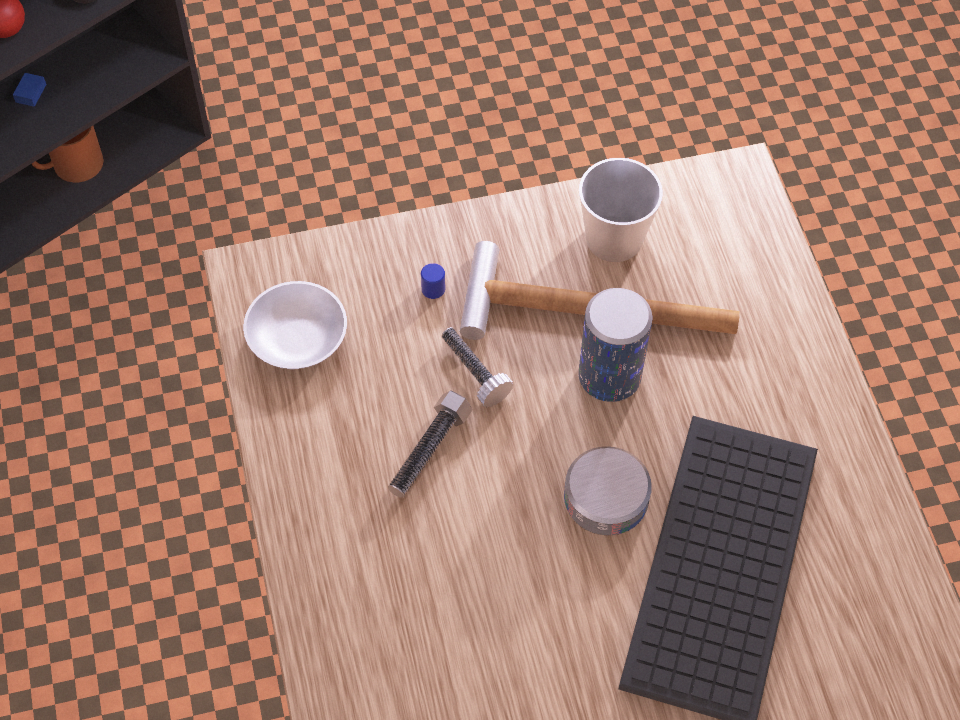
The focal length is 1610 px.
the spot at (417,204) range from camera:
9.6ft.
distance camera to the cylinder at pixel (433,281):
5.6ft.
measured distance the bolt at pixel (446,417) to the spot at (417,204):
4.4ft.
